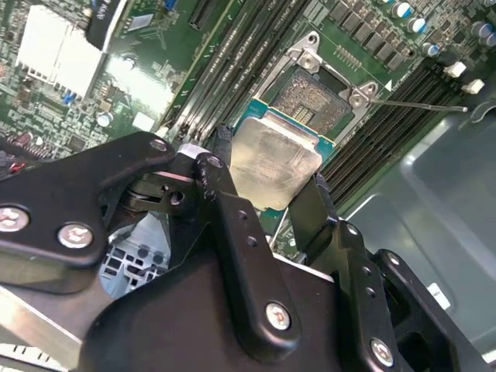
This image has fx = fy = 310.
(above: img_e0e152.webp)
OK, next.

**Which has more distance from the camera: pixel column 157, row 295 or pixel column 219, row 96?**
Pixel column 219, row 96

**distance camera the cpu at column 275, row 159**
Around 14 centimetres

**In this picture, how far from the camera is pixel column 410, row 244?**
Around 21 centimetres

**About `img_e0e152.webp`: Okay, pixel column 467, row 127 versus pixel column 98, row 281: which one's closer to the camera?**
Pixel column 98, row 281

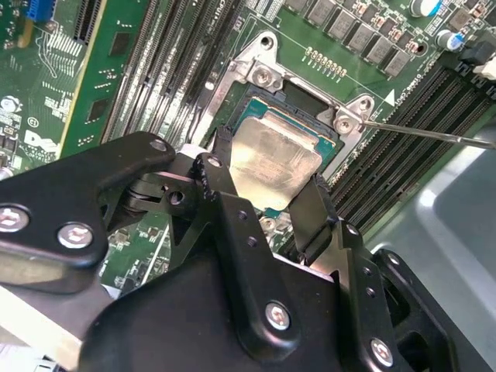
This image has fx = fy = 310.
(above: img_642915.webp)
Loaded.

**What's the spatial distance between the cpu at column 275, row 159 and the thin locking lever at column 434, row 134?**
Around 6 centimetres

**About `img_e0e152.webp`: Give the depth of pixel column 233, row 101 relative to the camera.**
Around 22 centimetres

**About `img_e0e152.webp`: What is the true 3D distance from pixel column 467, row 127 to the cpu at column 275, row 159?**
Around 17 centimetres

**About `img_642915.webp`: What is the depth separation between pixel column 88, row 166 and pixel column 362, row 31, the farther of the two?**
Around 5 centimetres

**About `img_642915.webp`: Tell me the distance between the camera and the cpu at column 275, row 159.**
Around 14 centimetres

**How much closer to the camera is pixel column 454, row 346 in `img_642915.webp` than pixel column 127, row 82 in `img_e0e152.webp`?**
13 centimetres

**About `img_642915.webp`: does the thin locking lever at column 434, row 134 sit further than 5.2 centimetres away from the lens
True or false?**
True

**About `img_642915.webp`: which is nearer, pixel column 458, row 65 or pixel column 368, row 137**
Pixel column 458, row 65

